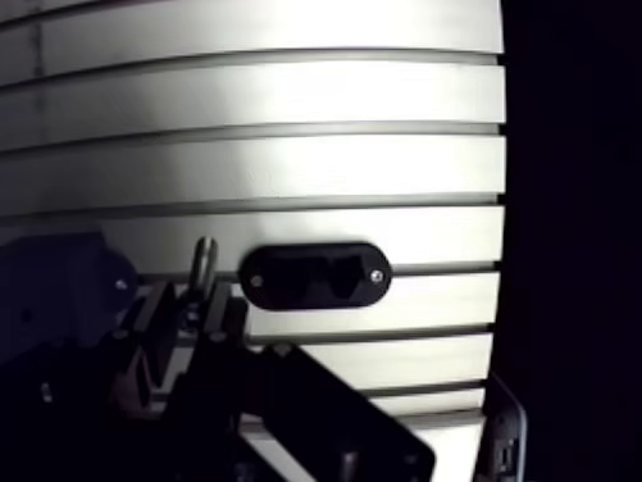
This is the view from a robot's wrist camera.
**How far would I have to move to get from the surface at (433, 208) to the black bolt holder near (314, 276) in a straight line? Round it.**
My estimate is 10 centimeters.

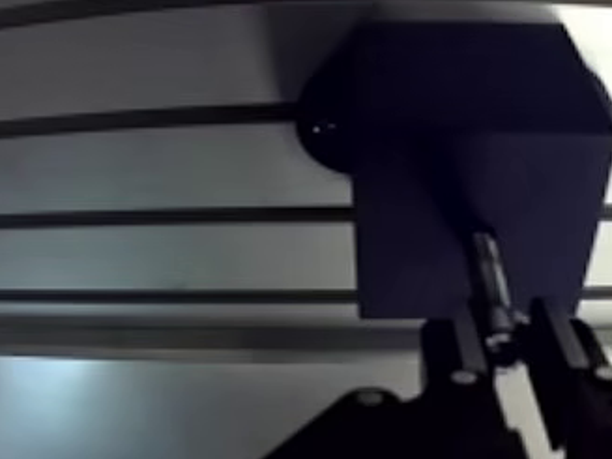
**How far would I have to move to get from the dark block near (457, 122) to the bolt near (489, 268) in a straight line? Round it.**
My estimate is 4 centimeters.

